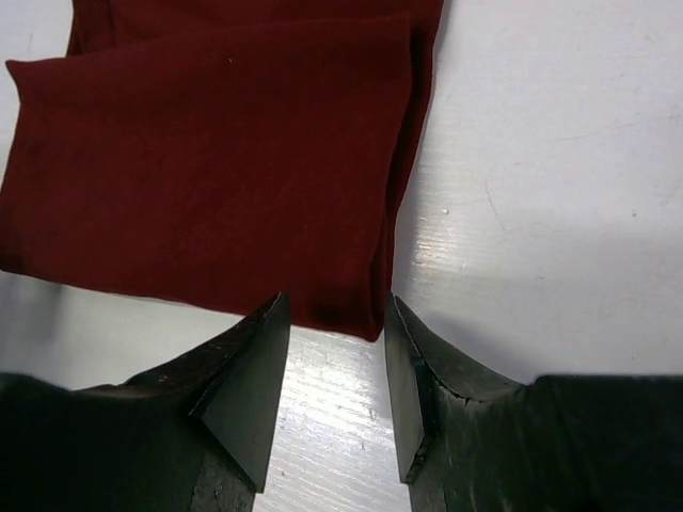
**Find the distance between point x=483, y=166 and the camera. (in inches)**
7 inches.

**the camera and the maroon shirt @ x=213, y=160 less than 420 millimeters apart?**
Yes.

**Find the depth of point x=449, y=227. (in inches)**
7 inches.

